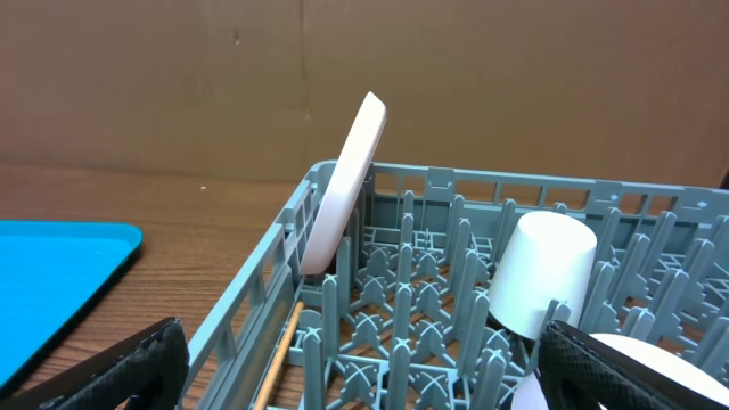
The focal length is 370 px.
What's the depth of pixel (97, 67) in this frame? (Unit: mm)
Close to 587mm.

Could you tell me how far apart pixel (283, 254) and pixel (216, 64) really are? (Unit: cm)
It comes to 39.5cm.

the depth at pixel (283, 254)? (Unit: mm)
312mm or so.

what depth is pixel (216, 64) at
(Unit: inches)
Looks like 22.3in.

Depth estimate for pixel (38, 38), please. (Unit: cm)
Roughly 57.7cm from the viewpoint.

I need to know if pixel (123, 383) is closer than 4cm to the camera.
no

